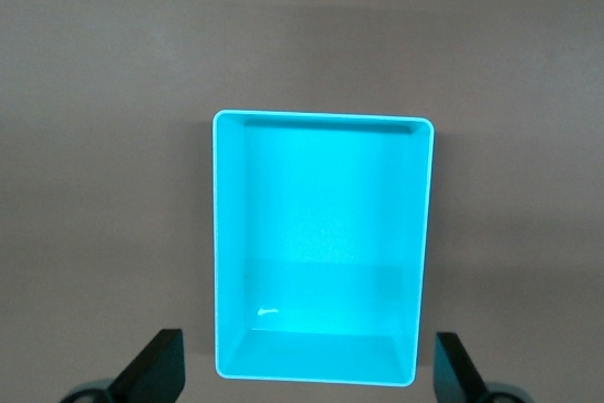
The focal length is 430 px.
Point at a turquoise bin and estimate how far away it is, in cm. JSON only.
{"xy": [322, 194], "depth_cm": 55.9}
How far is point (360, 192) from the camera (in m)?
0.557
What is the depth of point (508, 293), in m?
0.574
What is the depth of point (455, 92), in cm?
53.8
